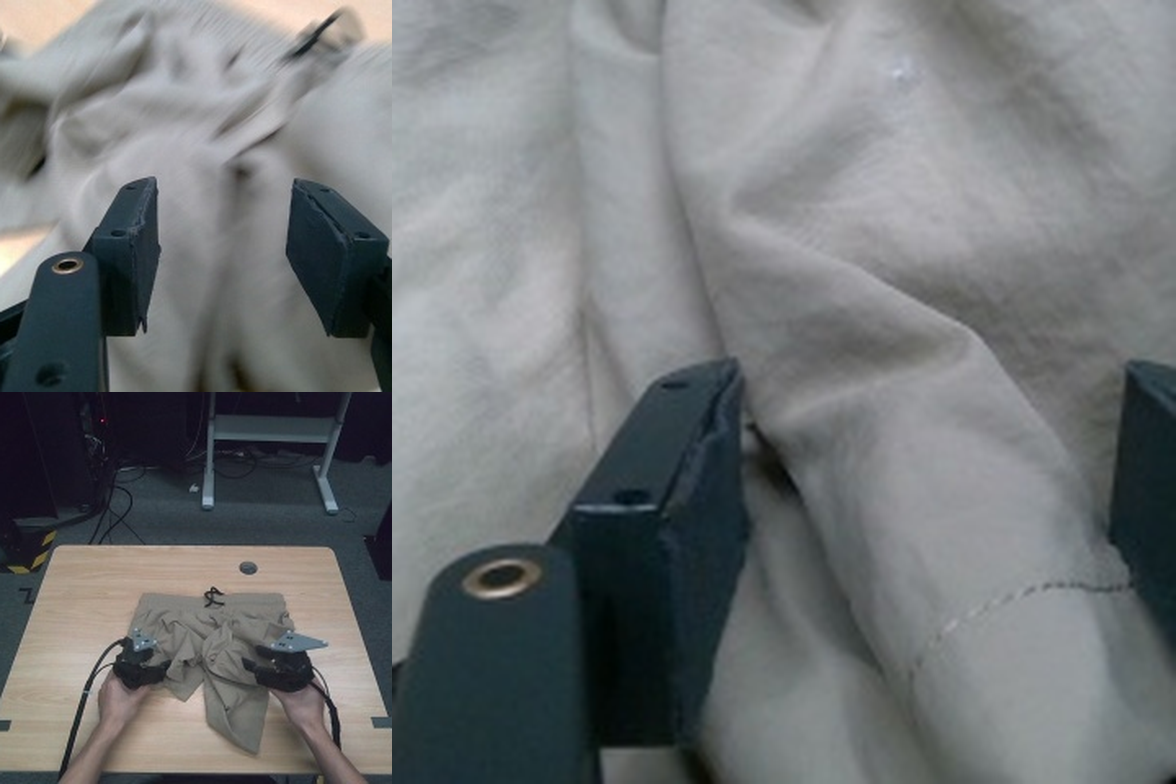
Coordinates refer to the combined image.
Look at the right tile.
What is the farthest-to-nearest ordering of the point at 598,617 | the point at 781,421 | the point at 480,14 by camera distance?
the point at 480,14 → the point at 781,421 → the point at 598,617

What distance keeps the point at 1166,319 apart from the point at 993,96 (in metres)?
0.036

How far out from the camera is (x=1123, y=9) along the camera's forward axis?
0.333ft

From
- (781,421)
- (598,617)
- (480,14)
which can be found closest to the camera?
(598,617)

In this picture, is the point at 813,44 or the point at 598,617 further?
the point at 813,44

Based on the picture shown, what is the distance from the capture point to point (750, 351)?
0.101 m

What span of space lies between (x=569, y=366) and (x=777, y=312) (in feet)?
0.087

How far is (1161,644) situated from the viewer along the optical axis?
0.270ft

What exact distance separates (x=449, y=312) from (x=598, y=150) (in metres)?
0.030

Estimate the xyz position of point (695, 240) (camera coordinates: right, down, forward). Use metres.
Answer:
(-0.010, -0.018, 0.105)

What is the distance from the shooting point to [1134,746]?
0.246ft

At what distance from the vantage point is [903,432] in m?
0.094

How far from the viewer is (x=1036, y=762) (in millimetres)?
74

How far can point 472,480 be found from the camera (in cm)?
9.8

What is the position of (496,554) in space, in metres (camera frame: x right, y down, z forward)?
(-0.023, 0.013, 0.069)

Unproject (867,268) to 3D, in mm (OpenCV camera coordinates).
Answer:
(10, -15, 100)

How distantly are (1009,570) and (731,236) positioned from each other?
4.9 centimetres

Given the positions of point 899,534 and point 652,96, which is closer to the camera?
point 899,534

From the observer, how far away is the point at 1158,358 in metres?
0.099

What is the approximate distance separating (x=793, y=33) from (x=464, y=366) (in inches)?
2.53

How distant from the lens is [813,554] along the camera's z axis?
9.4cm
